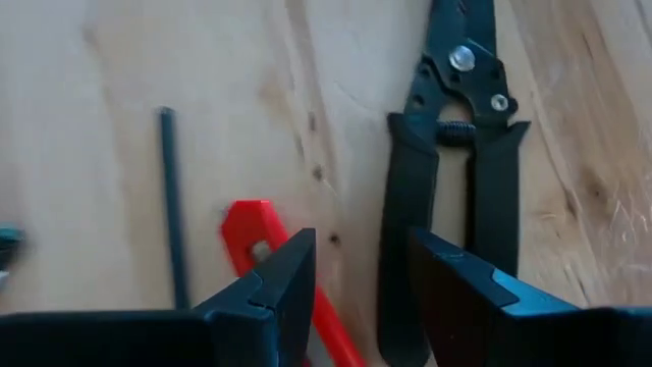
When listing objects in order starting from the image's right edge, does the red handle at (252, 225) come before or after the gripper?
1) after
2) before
1
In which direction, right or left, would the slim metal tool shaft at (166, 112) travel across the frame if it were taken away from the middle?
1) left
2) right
1
